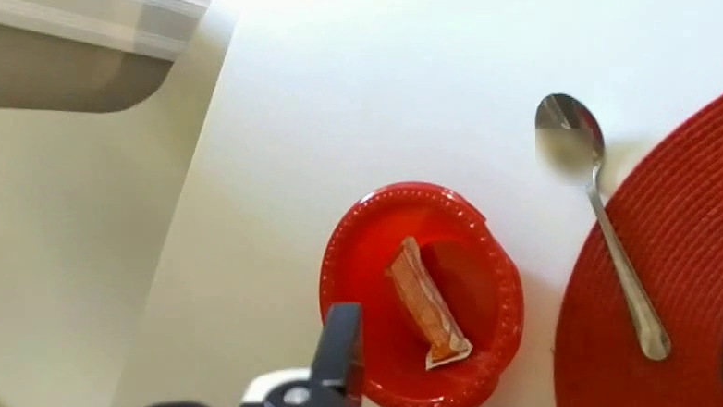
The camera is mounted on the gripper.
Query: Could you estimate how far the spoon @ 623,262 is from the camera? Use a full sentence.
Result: The spoon @ 623,262 has a depth from the camera of 37.7cm.
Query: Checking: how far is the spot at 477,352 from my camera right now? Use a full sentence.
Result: The range from the camera to the spot at 477,352 is 42.6cm.
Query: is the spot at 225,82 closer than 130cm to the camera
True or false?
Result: True
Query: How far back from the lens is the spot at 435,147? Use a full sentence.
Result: Looking through the camera, the spot at 435,147 is about 46.6cm away.
